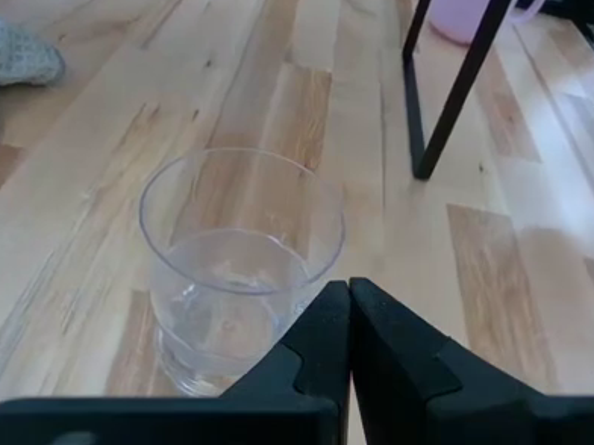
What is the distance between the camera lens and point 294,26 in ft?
1.600

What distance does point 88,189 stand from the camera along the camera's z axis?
0.924 feet

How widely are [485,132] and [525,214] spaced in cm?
9.9

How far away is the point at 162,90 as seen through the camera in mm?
367

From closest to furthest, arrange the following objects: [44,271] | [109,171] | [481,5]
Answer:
[44,271] → [109,171] → [481,5]

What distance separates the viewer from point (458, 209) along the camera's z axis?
0.332 meters

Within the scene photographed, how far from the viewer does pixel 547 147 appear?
1.349 ft

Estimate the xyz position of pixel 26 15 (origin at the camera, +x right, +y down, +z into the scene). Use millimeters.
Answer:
(-227, -174, 408)

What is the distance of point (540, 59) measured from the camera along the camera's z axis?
548 millimetres

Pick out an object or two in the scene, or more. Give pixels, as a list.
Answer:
- small clear glass cup [240,265]

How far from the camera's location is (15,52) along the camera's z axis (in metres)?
0.309

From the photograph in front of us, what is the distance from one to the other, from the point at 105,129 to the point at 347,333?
0.290 meters

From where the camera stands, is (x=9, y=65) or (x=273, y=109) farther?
(x=273, y=109)

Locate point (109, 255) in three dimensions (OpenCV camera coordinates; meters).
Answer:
(-0.096, 0.017, 0.253)

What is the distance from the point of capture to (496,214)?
0.335 meters

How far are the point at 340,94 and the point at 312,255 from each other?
0.184m
